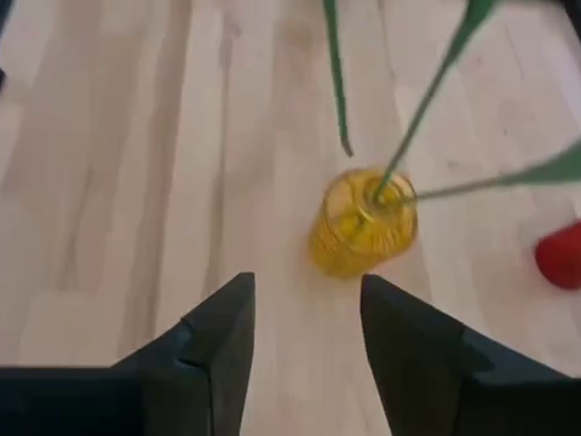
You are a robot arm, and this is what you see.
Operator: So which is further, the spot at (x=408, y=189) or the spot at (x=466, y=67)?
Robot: The spot at (x=466, y=67).
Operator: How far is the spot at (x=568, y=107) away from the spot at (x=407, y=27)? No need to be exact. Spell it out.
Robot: Twenty-two centimetres.
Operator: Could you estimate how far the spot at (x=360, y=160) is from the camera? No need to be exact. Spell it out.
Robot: Forty centimetres.
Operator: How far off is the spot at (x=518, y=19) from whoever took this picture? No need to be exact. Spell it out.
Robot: Fifty-six centimetres.
